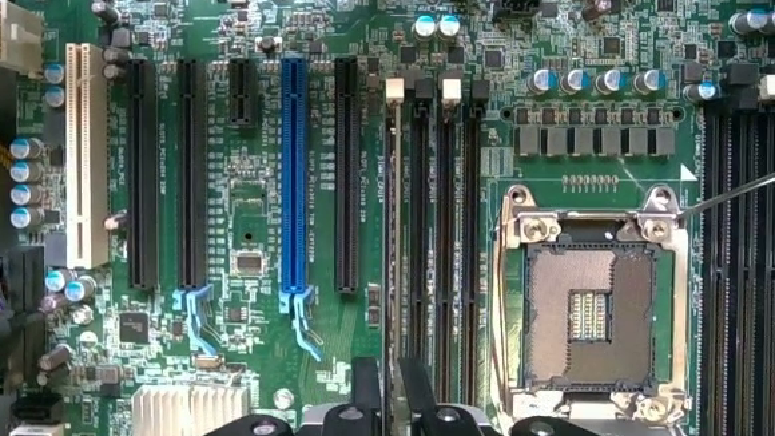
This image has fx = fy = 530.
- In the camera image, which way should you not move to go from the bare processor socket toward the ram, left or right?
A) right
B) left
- A)
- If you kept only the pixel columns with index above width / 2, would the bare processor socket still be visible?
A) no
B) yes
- B)
